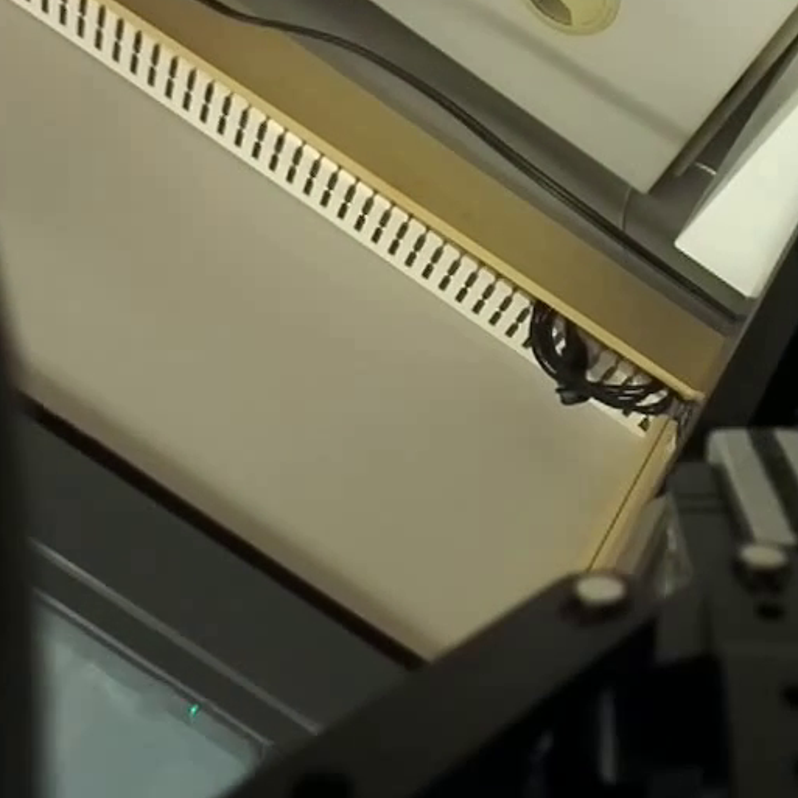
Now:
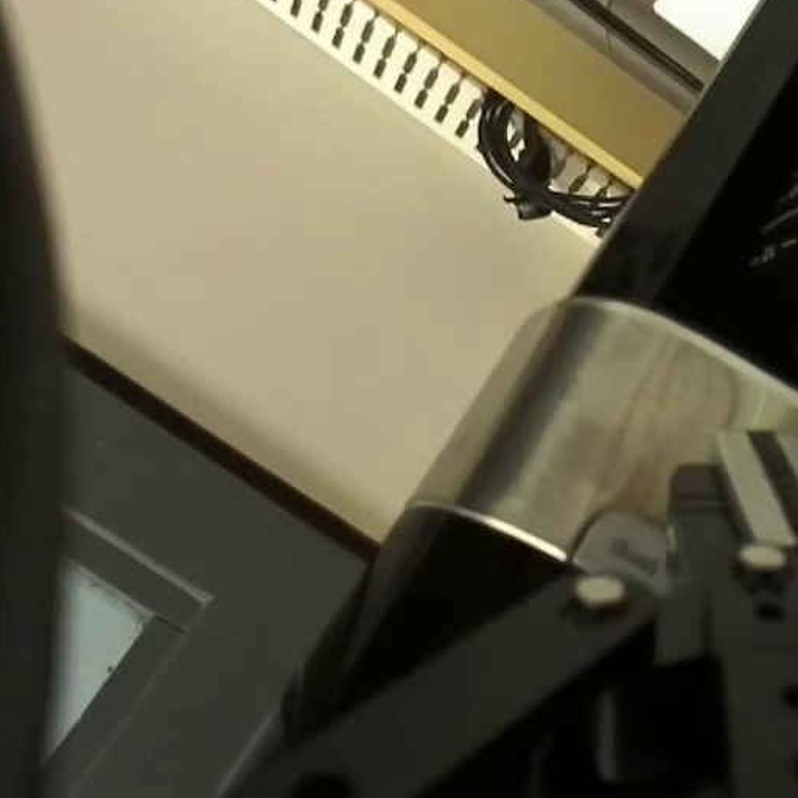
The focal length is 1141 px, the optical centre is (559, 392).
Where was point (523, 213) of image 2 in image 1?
[566, 400]
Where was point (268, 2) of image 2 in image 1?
[353, 231]
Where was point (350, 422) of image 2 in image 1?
[429, 576]
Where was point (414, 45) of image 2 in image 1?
[475, 266]
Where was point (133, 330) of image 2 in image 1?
[250, 504]
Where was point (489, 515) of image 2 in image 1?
hidden
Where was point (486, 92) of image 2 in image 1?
[533, 302]
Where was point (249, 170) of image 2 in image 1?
[339, 368]
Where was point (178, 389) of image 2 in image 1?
[288, 552]
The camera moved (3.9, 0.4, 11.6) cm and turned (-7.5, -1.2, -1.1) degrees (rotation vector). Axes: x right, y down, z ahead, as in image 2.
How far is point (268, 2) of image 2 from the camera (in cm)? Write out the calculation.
Same point in image 1: (353, 231)
Lens distortion: small
Corrected for the turn = (353, 231) rotated by (7.5, 1.2, 1.1) degrees = (377, 72)
Shift in x = 377 - 268 = 109 px
Pixels from centre = 377 - 559 = -182 px
Depth = (focal length × move right - pixels from centre × move ahead) / shift = (1141 × 3.9 - (-182) × 11.6) / 109 = (4449.9 - (-2111.2)) / 109 = 6561.1 / 109 = 60.2 cm
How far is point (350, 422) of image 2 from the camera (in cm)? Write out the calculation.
Same point in image 1: (429, 576)
Lens distortion: small
Corrected for the turn = (429, 576) rotated by (7.5, 1.2, 1.1) degrees = (453, 423)
Shift in x = 453 - 350 = 103 px
Pixels from centre = 453 - 559 = -106 px
Depth = (focal length × move right - pixels from centre × move ahead) / shift = (1141 × 3.9 - (-106) × 11.6) / 103 = (4449.9 - (-1229.6)) / 103 = 5679.5 / 103 = 55.1 cm
